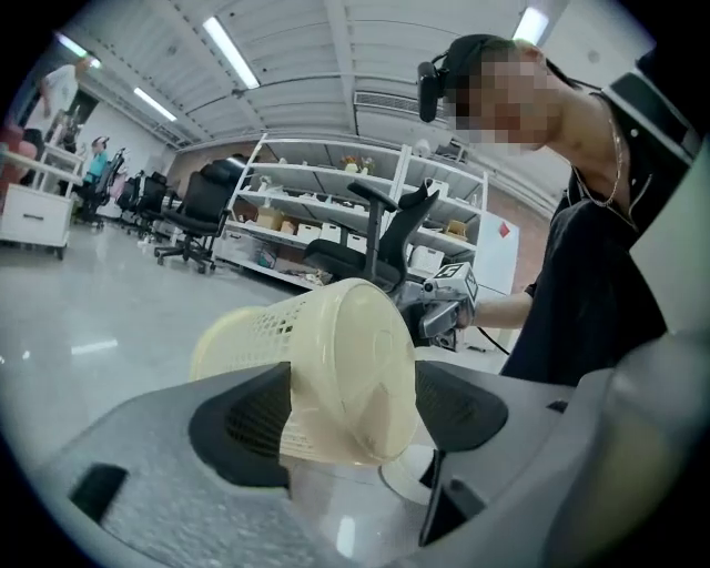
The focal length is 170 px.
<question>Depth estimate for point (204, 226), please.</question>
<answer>1.119 m.</answer>
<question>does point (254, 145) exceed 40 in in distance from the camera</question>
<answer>Yes.</answer>
